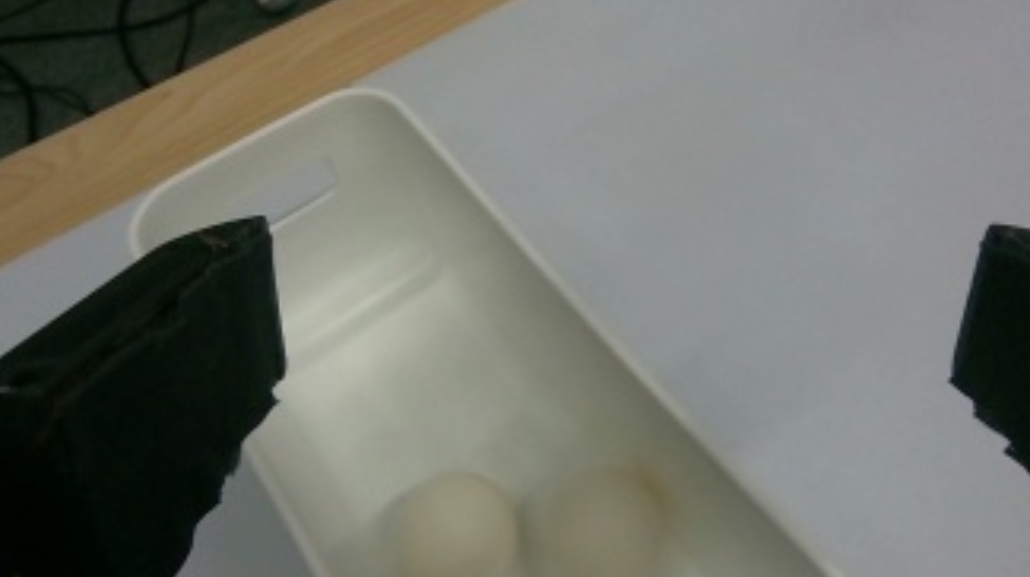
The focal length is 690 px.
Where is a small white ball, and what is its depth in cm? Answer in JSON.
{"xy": [457, 515], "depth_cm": 25.2}
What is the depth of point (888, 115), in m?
0.357
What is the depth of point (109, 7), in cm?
145.1
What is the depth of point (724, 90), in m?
0.372
